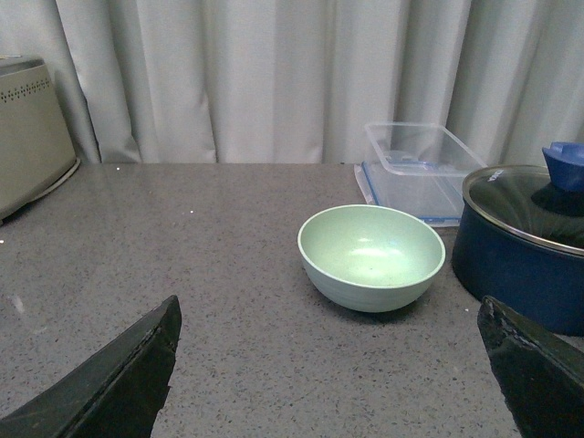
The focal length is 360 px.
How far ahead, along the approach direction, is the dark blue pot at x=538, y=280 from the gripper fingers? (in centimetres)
Around 16.5 cm

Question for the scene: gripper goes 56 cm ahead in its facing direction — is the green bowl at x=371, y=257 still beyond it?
No

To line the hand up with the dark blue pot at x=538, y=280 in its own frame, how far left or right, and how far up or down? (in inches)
7.9 in to the right, 4.9 in down

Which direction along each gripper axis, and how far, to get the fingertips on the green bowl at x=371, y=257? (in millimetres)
78 mm to the right, 163 mm down, 252 mm forward

